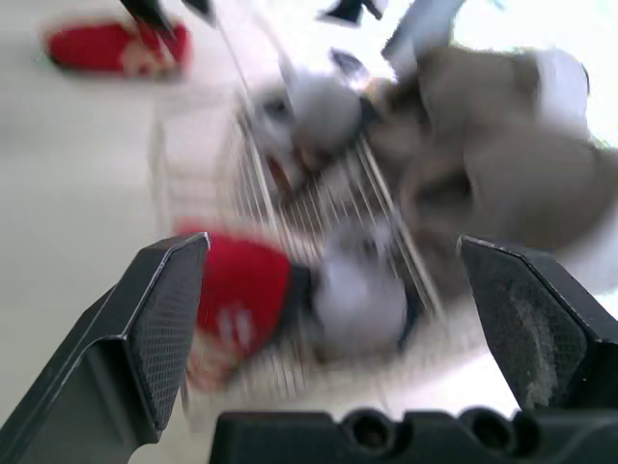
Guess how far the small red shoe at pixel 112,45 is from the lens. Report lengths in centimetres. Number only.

42.5

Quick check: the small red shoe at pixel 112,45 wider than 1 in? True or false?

true

